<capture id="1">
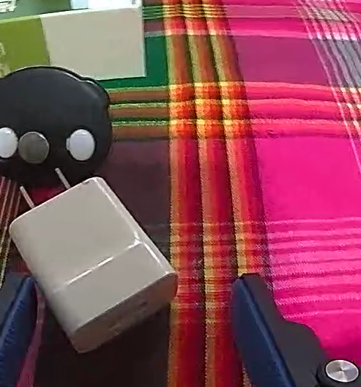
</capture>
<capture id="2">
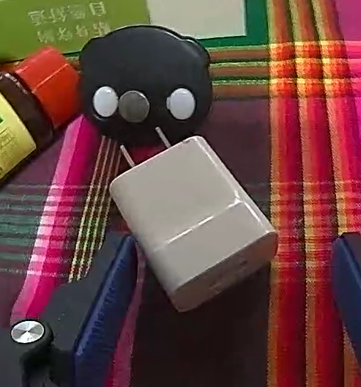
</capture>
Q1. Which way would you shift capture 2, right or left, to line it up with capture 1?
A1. left

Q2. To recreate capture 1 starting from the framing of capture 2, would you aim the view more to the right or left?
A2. right

